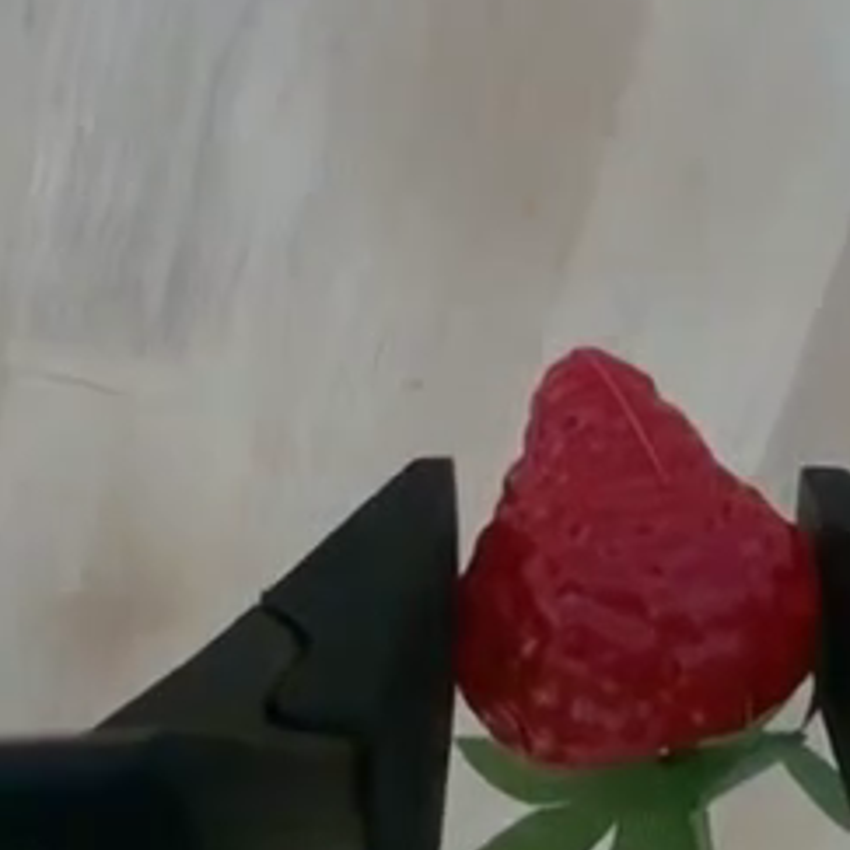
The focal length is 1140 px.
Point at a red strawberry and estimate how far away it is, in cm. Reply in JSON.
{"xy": [638, 599], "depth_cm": 8.4}
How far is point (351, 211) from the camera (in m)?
0.192
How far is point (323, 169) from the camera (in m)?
0.190
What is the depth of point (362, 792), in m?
0.058
